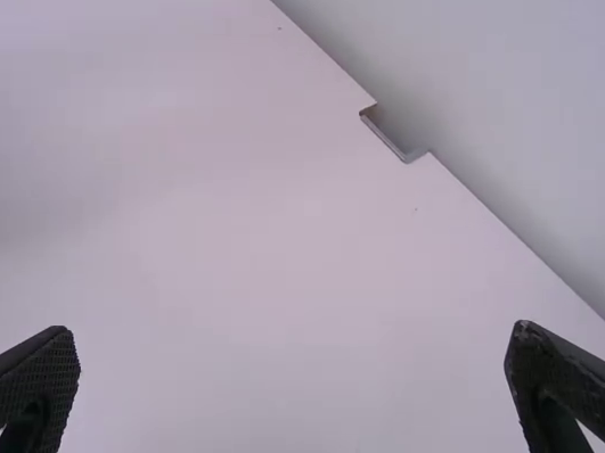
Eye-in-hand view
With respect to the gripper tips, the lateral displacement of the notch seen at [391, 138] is ninety-four millimetres to the right.
